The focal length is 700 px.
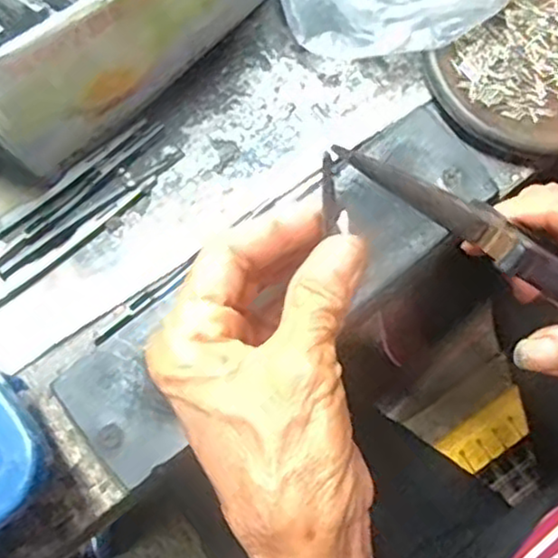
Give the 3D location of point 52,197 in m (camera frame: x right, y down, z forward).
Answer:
(-0.109, -0.040, 0.344)

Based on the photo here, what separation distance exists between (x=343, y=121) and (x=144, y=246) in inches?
4.52

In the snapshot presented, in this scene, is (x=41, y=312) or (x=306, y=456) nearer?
(x=306, y=456)

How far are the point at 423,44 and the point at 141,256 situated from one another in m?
0.168

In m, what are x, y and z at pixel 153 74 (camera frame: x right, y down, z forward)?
(-0.059, -0.097, 0.334)

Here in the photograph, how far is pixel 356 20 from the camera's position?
33.0cm

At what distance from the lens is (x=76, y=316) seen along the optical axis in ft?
1.081

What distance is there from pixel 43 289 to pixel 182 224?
71 millimetres

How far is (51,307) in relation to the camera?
1.085 ft

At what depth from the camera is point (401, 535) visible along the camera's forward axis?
0.421 m

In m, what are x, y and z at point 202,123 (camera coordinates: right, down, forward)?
(-0.038, -0.078, 0.351)

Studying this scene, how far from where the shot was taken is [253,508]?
0.199 m

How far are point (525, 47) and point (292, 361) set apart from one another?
23.2 centimetres

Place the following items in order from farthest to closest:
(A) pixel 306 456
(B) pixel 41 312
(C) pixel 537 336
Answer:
(B) pixel 41 312 > (C) pixel 537 336 > (A) pixel 306 456

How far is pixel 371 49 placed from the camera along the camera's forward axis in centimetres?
33.6

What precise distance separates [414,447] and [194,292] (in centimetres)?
28.2

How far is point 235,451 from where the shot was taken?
0.673 feet

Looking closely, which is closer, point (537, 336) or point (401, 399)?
point (537, 336)

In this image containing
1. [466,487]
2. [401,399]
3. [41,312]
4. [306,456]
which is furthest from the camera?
[401,399]

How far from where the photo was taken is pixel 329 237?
0.233 meters

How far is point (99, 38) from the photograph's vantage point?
11.07 inches

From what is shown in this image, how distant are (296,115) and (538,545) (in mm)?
246
